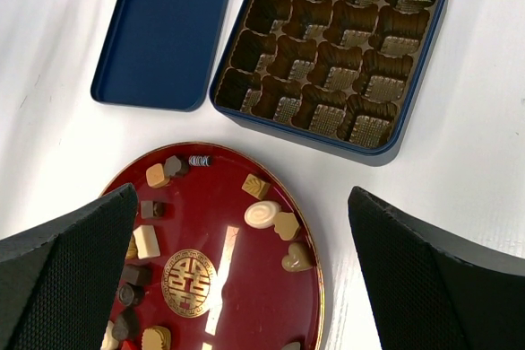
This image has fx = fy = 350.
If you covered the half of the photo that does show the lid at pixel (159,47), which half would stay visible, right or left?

right

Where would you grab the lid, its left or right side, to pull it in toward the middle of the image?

right

